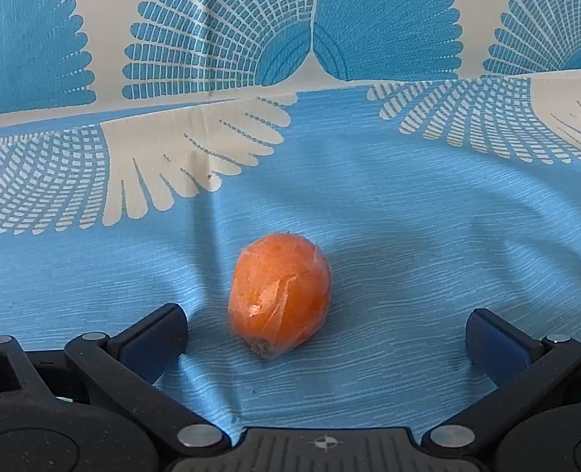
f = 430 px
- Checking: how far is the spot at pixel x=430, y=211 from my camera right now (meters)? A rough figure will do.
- 0.20 meters
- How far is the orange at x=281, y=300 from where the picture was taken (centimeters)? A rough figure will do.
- 13 centimeters
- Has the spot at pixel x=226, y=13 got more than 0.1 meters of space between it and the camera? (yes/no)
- yes
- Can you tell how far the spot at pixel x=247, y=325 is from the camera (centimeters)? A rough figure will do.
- 14 centimeters
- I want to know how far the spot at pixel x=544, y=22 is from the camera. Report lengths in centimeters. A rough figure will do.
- 32 centimeters
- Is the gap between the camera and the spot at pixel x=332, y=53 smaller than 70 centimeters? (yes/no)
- yes
